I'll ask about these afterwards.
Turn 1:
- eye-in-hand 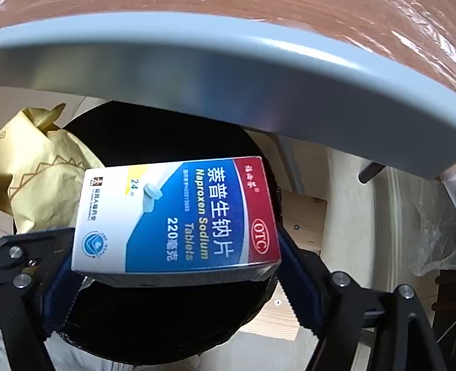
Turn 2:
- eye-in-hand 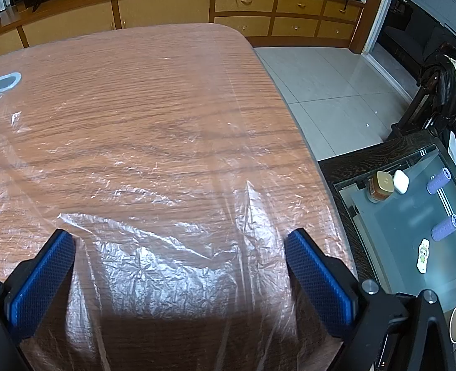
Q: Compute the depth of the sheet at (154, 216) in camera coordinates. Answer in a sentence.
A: Its depth is about 4.5 in.
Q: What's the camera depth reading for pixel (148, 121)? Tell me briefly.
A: About 5.6 in.
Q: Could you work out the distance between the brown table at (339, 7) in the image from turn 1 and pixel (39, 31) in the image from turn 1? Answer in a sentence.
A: My estimate is 5.2 in.
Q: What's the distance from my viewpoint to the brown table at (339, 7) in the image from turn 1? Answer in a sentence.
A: It's roughly 3.7 in from the lens.
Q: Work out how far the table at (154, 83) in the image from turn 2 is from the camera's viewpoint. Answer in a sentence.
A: I'd say 6.3 in.
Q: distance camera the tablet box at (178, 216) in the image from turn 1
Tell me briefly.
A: Roughly 3.8 in from the viewpoint.
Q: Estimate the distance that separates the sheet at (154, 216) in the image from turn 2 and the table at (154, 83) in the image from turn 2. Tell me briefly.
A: 3.9 in or so.
